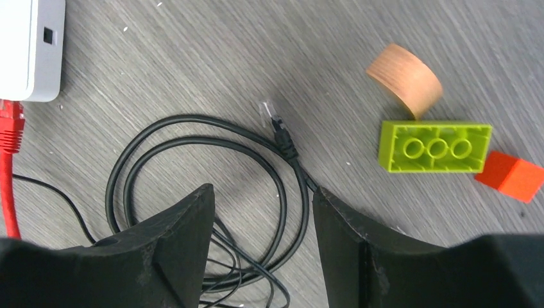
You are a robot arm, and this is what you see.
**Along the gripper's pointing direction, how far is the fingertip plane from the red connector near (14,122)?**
4 cm

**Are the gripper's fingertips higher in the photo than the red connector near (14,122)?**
no

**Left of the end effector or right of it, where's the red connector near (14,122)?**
left

